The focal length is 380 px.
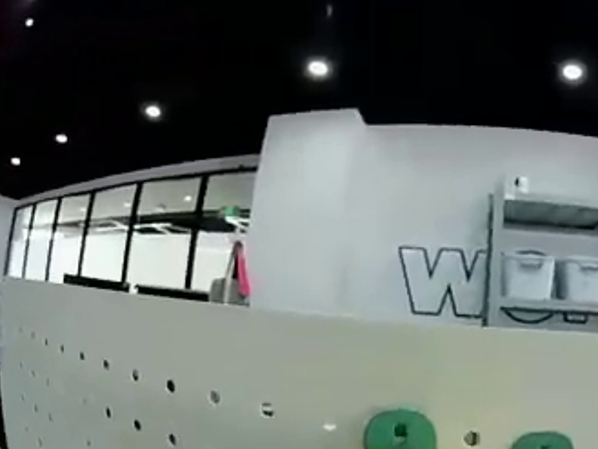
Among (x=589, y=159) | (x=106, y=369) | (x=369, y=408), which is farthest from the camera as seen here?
(x=589, y=159)

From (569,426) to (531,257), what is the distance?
195.3 centimetres

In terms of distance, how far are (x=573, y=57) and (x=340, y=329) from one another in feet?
9.107

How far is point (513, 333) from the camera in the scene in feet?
0.344

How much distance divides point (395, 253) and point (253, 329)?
2471mm

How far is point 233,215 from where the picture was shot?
3677 mm

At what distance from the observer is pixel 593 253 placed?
2.002 metres

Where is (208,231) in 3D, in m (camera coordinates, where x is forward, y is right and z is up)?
(3.819, -0.923, -0.051)

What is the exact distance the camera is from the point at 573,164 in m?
2.195

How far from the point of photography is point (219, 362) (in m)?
0.147

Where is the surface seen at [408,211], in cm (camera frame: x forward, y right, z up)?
(255.9, 74.0, 9.4)

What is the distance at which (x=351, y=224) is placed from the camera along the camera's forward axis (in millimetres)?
2681

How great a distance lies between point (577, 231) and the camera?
6.810ft

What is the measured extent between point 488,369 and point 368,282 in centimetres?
248.8

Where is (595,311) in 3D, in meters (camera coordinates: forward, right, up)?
(1.491, 1.489, -0.411)

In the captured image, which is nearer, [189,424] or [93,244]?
[189,424]

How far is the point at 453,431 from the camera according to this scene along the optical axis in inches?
4.13

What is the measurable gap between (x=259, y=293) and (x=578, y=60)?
273.1 centimetres

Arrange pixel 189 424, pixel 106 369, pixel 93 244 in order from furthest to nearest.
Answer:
pixel 93 244
pixel 106 369
pixel 189 424

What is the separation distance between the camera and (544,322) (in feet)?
6.463

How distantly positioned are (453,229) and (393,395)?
2500mm

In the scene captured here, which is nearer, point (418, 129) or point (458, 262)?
point (458, 262)

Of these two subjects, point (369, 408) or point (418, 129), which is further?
point (418, 129)
